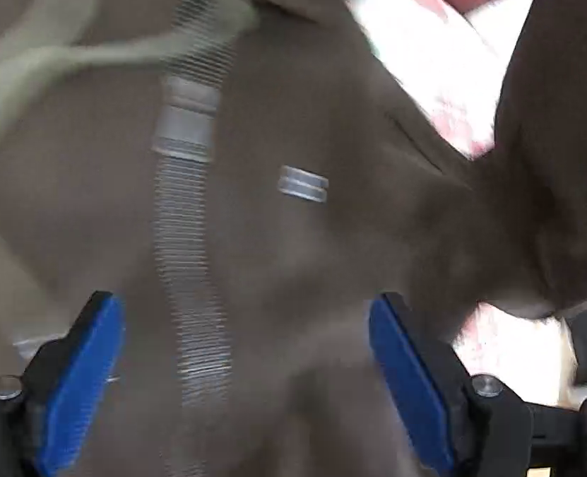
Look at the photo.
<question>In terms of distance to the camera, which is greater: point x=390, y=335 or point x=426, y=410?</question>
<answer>Point x=390, y=335.</answer>
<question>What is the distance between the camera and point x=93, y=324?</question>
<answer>Approximately 9.7 centimeters.</answer>
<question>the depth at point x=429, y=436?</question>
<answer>Approximately 7.8 centimeters.</answer>
